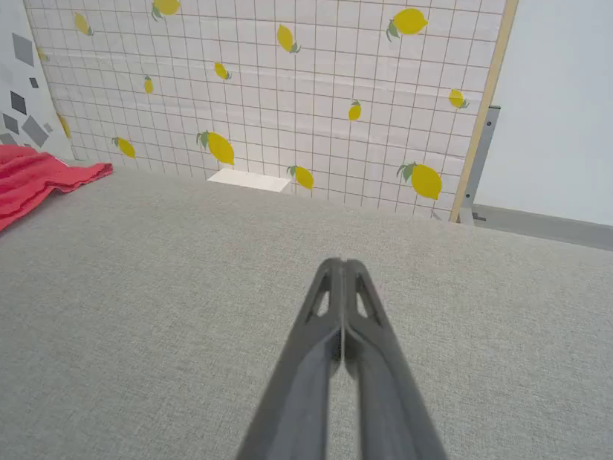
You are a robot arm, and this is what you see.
Q1. What's the distance from my viewpoint to point column 11, row 184?
A1. 47.3 centimetres.

Q2. What's the distance from my viewpoint to point column 39, row 445?
A2. 22.2 centimetres.

Q3. What's the distance from my viewpoint to point column 210, row 386?
A3. 24.9 centimetres.

Q4. What's the distance from my viewpoint to point column 44, row 149?
A4. 130.2 centimetres.

Q5. What's the distance from my viewpoint to point column 426, row 102?
A5. 83.0 centimetres.

Q6. What's the distance from my viewpoint to point column 278, row 82?
A6. 92.0 centimetres.

Q7. I need the actual distance from point column 39, row 445 to point column 368, row 170, not the on-screen one.
A7. 85.6 centimetres.

